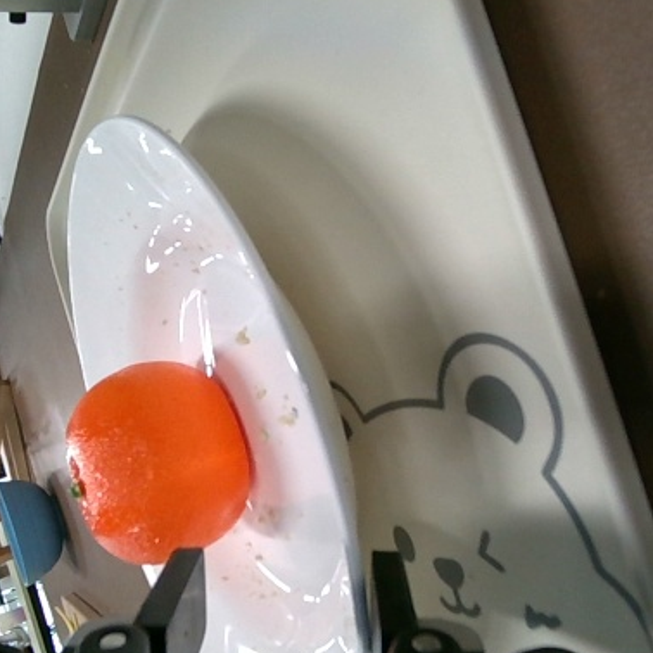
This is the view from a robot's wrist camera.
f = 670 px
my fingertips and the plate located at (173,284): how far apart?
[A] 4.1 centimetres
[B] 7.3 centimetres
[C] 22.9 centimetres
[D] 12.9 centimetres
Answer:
D
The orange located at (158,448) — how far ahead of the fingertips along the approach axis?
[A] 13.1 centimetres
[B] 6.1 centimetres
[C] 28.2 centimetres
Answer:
B
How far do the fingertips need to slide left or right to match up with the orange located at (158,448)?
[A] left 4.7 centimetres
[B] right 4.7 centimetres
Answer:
A
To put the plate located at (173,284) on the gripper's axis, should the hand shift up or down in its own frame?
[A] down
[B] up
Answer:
B
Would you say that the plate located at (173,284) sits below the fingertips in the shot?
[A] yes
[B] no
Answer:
B
